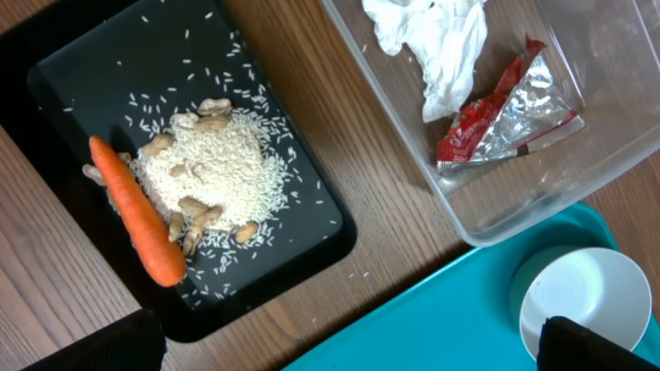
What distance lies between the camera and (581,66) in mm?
327

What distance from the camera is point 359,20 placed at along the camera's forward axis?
33.0cm

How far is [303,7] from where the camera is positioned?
12.90 inches

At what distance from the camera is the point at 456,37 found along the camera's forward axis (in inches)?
11.83

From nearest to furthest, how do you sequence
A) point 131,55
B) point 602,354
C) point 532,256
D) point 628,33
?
point 602,354 < point 628,33 < point 131,55 < point 532,256

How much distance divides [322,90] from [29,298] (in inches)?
12.63

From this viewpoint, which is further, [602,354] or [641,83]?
[641,83]

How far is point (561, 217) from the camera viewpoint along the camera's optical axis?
356mm

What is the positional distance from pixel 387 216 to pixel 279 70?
0.519 feet

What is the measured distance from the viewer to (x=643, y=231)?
36.5 cm

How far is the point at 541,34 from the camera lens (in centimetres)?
33.0

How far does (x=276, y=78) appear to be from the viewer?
0.337 m

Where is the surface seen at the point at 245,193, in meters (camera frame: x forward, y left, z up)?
(0.345, 0.072, -0.007)

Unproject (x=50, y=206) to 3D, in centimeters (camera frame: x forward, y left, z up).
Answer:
(35.3, 24.1, -1.9)

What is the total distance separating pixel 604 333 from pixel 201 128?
0.409 meters

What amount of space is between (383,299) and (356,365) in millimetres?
72

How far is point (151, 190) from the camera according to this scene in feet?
1.121

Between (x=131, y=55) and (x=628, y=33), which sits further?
(x=131, y=55)

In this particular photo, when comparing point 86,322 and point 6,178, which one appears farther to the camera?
point 86,322

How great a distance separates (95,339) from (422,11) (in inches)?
11.93

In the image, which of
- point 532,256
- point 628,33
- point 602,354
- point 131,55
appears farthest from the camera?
point 532,256

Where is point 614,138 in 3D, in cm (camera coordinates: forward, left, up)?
(29.3, -22.0, 3.6)

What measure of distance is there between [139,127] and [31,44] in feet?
0.302
